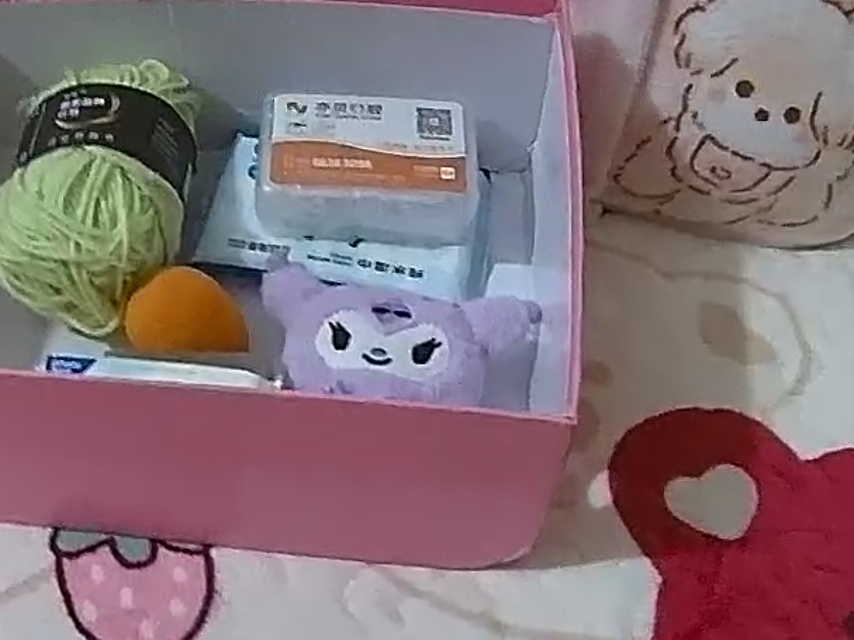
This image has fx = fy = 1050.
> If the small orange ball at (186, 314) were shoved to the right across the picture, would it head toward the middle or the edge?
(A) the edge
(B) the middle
B
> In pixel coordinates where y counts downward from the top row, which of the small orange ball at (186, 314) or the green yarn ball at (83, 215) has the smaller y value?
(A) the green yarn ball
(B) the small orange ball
A
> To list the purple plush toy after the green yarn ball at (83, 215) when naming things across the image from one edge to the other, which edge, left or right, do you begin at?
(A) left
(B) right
A
